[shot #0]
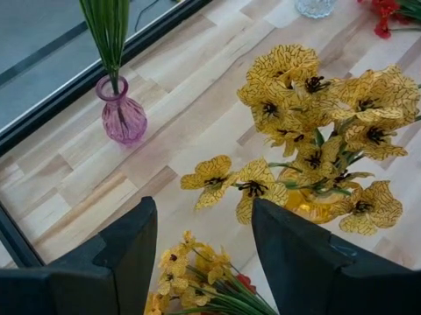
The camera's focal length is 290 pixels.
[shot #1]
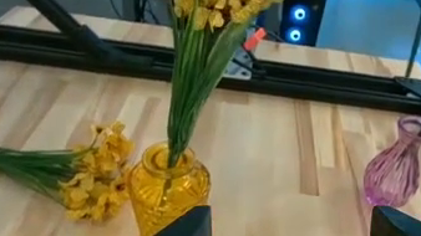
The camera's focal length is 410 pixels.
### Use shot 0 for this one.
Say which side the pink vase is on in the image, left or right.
left

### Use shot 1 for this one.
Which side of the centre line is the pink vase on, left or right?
right

